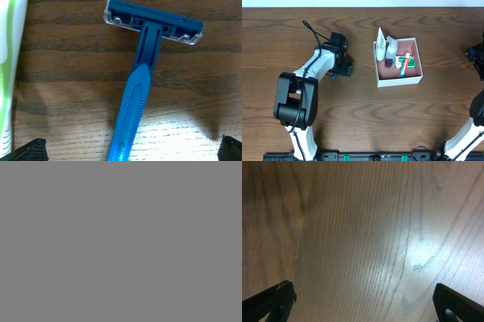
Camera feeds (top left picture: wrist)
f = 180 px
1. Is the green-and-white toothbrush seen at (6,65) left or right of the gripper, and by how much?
5.6cm left
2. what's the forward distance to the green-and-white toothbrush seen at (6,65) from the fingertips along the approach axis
0.9cm
